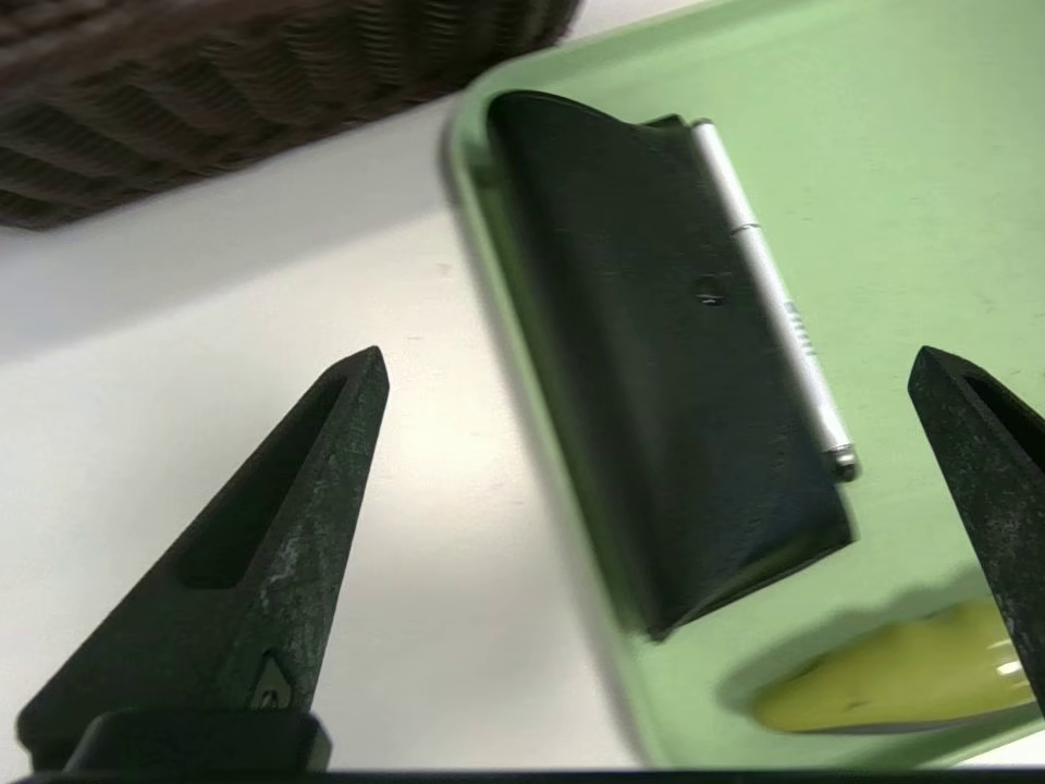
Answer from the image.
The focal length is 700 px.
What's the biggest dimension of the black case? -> 16.9 centimeters
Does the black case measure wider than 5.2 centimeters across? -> yes
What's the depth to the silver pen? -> 23.0 centimeters
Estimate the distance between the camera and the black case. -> 20.1 centimeters
